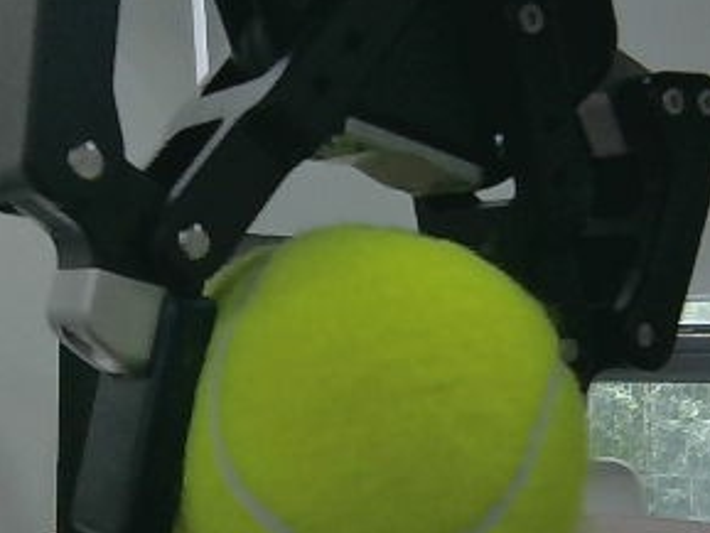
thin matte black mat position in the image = no thin matte black mat visible
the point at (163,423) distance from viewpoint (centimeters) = 21.5
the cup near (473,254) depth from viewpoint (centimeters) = not in this picture
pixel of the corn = not visible
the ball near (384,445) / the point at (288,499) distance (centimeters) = 2.1
